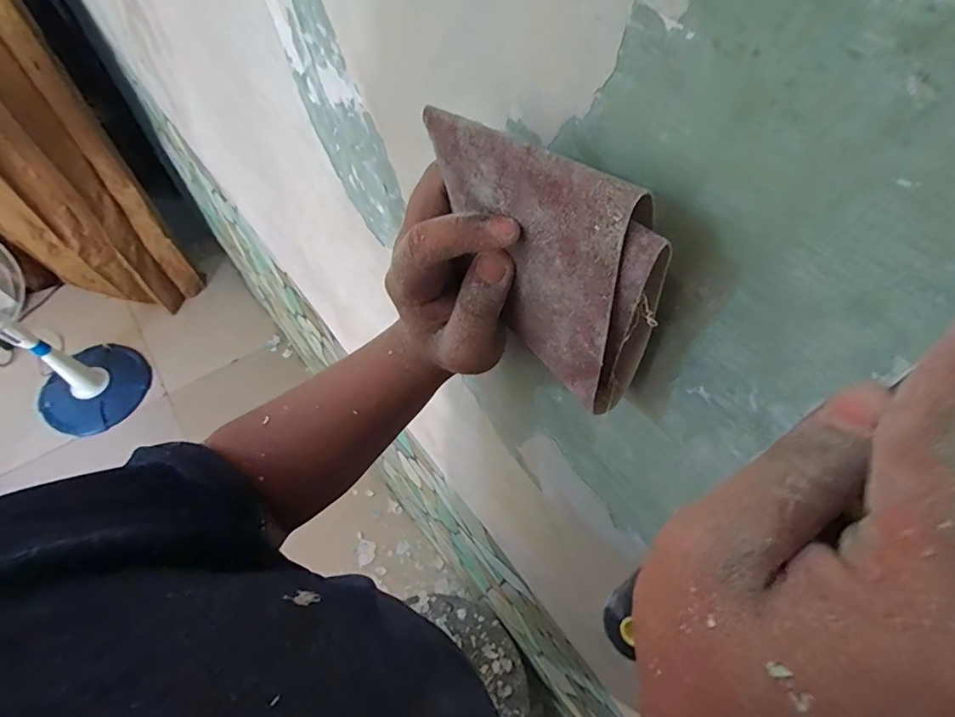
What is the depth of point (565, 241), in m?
0.206
